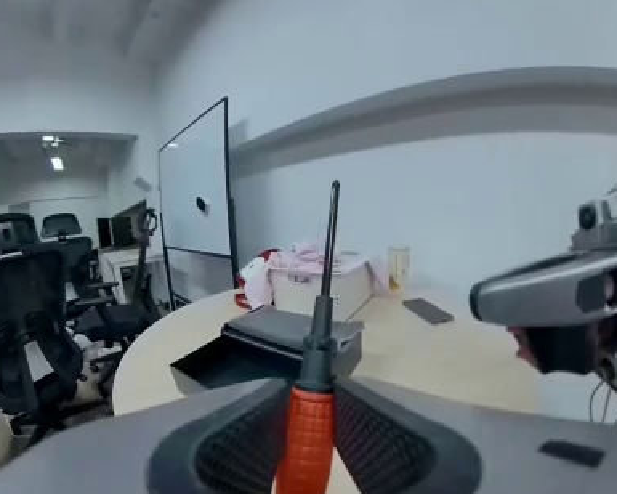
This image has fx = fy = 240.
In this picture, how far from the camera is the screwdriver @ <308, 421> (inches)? I'd say 3.7 inches.
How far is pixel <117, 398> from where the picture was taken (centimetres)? The camera is 31.3 centimetres from pixel <117, 398>.
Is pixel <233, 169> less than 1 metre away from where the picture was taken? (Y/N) N
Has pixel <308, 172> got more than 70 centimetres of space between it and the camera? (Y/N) Y
